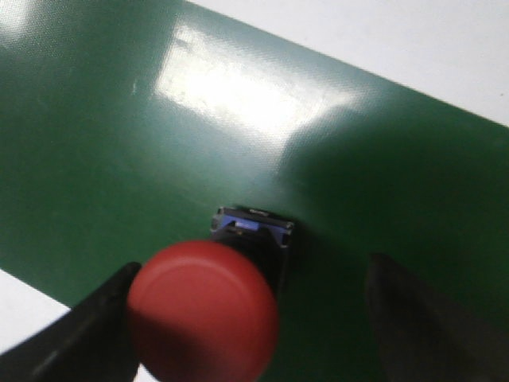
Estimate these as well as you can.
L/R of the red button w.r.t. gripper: left
